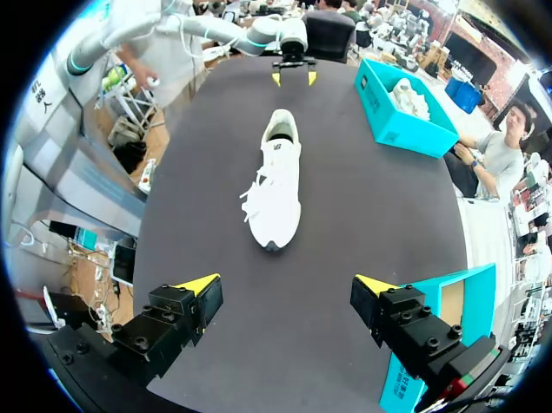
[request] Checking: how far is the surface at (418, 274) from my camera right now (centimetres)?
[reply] Roughly 32.7 centimetres from the viewpoint.
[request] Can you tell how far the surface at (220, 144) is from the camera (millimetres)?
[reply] The depth is 473 millimetres.
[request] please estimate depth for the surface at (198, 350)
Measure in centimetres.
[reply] I'd say 28.2 centimetres.
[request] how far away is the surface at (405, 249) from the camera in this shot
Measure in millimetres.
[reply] About 354 millimetres.
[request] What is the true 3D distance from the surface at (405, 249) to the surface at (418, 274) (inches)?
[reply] It comes to 3.1 inches.
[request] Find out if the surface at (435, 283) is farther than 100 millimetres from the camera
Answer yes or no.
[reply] yes
